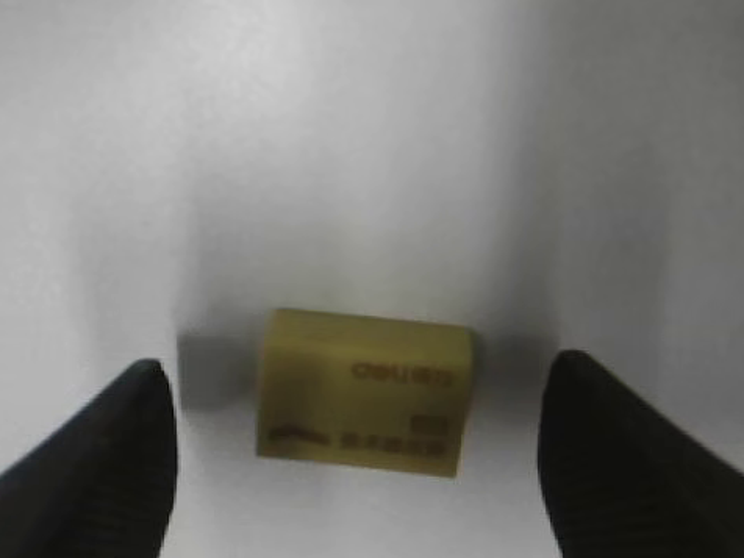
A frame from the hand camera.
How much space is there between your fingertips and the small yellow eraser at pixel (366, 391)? 1 centimetre.
